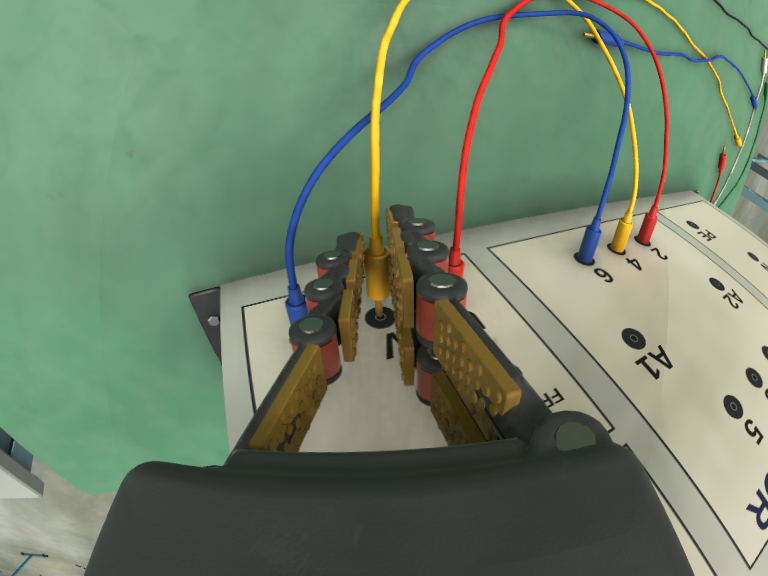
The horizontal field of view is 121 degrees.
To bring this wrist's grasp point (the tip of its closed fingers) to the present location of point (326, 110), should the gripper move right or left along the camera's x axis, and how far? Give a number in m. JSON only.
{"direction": "left", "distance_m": 0.030}

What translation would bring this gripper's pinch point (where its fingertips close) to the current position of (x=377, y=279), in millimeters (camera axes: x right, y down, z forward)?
(0, 7, 17)

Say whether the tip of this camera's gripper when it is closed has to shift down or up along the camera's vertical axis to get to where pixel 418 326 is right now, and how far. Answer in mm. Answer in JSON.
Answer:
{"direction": "down", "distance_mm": 23}

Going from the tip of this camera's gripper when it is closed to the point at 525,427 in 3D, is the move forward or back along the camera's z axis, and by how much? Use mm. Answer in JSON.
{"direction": "back", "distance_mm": 106}

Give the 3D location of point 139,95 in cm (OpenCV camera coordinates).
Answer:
(-13.3, -10.4, 14.6)

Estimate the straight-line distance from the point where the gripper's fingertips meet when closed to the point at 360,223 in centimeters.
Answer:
8.9

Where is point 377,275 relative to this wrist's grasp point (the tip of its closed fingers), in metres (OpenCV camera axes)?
(0.000, 0.005, 0.016)

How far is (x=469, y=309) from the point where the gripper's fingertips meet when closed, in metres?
0.076

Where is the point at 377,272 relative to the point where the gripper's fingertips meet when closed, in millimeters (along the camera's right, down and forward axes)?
(0, 4, 15)

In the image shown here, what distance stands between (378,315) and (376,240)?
50mm

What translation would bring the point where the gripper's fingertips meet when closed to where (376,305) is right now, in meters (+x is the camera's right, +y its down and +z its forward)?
(-0.001, 0.021, 0.034)

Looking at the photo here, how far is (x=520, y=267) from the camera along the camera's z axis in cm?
24.6

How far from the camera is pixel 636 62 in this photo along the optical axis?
0.769 ft

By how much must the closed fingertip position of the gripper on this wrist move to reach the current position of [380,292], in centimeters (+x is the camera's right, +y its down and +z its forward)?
(0.2, 1.4, 2.3)

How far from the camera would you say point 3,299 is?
6.48 inches

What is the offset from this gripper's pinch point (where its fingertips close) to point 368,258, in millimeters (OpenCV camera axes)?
(-4, -3, 11)

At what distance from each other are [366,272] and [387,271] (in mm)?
11

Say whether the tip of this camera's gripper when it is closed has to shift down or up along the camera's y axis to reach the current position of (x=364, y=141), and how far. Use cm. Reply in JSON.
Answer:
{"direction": "up", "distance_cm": 8.0}

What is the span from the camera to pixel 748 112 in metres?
0.348
